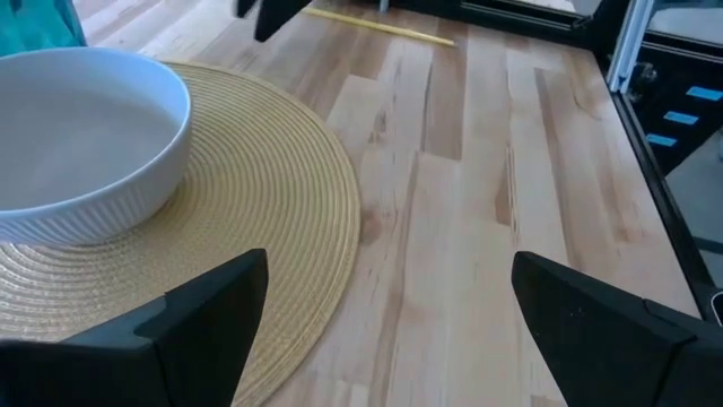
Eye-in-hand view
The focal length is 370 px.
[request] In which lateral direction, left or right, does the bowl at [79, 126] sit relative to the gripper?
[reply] left
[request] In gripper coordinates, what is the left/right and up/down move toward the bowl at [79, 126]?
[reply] left by 216 millimetres, up by 22 millimetres
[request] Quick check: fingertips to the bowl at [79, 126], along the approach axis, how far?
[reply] 168 millimetres
